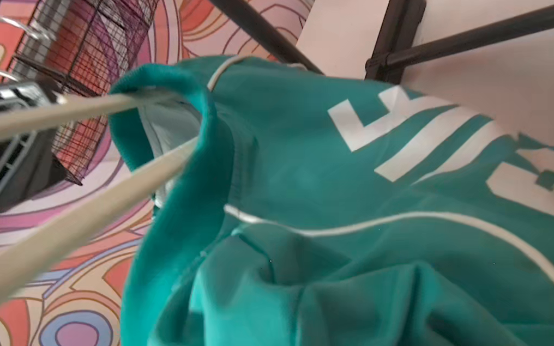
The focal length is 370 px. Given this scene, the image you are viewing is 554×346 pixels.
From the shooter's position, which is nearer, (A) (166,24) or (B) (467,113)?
(B) (467,113)

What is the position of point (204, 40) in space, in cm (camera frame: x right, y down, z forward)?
(-13.5, -22.9, 74.7)

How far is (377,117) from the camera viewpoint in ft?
0.615

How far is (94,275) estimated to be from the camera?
0.686 meters

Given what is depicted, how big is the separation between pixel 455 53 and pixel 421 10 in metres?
0.119

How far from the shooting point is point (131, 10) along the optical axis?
0.666 m

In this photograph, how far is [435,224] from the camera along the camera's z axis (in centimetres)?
13.5

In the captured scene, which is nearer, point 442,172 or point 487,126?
point 442,172

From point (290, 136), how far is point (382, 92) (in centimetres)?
5.9

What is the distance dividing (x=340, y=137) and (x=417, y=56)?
1.121ft

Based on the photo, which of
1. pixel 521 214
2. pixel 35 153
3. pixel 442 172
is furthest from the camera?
pixel 35 153

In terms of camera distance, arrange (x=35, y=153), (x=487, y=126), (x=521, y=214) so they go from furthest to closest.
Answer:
(x=35, y=153), (x=487, y=126), (x=521, y=214)

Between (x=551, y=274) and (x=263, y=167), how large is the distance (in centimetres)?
12.0

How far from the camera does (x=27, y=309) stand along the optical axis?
2.085ft

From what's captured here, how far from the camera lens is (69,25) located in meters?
0.626

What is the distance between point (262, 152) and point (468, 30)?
0.391 meters

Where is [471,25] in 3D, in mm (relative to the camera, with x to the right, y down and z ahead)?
(234, -162, 449)

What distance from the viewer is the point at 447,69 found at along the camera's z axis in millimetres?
444

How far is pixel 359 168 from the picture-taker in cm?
16.5

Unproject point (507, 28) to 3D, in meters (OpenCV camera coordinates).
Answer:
(0.237, -0.136, 0.380)

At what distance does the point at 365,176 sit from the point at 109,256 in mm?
659

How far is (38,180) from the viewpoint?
0.248 meters
